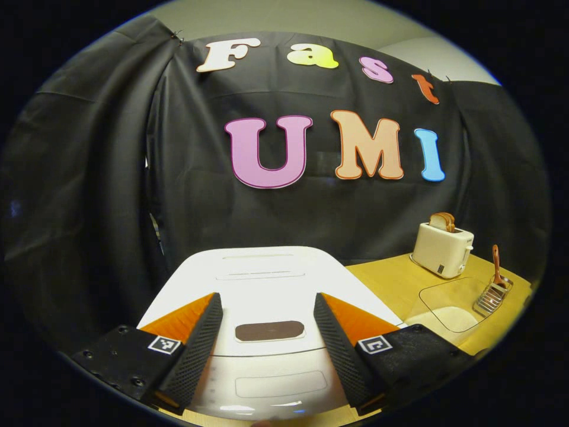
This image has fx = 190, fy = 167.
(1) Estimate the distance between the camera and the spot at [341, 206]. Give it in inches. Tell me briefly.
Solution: Somewhere near 25.0 inches.
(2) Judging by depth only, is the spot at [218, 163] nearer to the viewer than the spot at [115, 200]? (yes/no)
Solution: No.
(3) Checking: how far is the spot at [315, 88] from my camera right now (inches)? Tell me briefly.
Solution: It's about 21.3 inches away.
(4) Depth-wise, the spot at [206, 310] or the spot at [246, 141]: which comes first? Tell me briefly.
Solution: The spot at [206, 310] is closer.
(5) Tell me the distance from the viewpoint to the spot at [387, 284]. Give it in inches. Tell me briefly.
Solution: That's 17.7 inches.
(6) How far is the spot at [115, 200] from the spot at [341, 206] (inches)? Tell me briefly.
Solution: It's about 27.7 inches.
